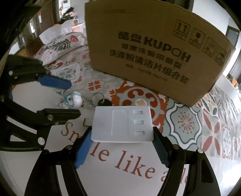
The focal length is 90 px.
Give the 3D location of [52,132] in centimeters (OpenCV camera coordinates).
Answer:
(-11.1, 4.6, 11.3)

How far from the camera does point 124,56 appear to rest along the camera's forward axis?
0.135 meters

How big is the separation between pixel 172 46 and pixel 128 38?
62 mm

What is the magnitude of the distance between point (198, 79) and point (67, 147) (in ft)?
0.611

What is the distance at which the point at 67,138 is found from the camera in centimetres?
11.2

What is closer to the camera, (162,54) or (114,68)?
(162,54)

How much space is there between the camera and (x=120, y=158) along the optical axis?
104 mm

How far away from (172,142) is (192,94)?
8.7 cm

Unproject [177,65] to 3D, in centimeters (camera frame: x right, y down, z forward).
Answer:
(7.7, -5.3, 10.5)

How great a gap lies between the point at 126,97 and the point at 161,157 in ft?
0.359

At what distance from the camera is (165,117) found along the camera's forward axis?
13.9 centimetres

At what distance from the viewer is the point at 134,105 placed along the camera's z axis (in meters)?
0.150

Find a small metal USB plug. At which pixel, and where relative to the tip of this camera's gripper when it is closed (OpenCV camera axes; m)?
(87, 121), offset (-0.045, -0.013, -0.016)

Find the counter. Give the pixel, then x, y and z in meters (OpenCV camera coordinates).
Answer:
(105, 178), at (-0.021, 0.094, 0.088)

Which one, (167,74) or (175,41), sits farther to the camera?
(167,74)

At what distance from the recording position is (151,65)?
12.7 cm

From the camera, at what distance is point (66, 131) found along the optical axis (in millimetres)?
118

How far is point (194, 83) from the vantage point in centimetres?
10.9

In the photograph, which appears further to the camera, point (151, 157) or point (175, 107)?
point (175, 107)
